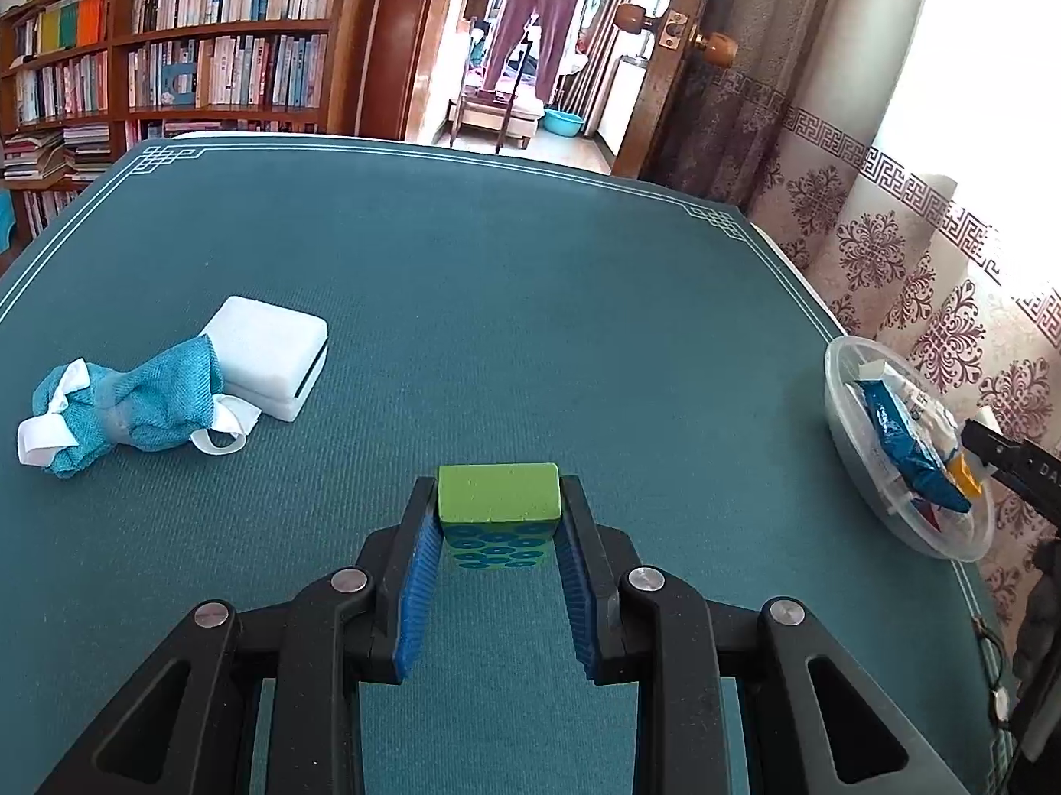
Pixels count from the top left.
With only the camera's flash as light, would the bookshelf located at x=343, y=28 receive less flash light than the green block located at x=475, y=494?
Options: yes | no
=> yes
Which half of the photo could be discarded by mistake without losing the bookshelf located at x=343, y=28, left or right?
Options: right | left
=> right
If a grayscale depth render shows close things white and distant things black, which would be whiter, the bookshelf located at x=343, y=28 or the green block located at x=475, y=494?
Options: the bookshelf | the green block
=> the green block
If the goal is to get the bookshelf located at x=343, y=28 nearer the photo's vertical midline, should I tap its left or right side?
Options: left | right
=> left
